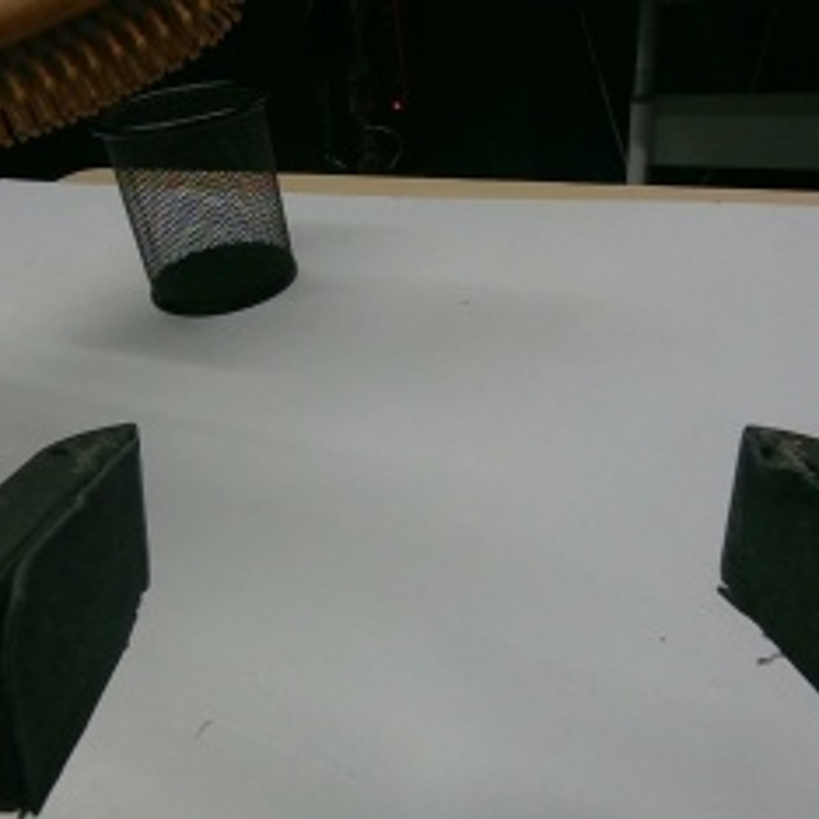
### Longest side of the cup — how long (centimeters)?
12.5 centimeters.

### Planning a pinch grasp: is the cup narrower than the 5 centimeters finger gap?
No.

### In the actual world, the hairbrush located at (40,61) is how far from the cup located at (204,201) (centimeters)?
15.7 centimeters.

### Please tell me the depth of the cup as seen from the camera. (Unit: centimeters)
36.7 centimeters.

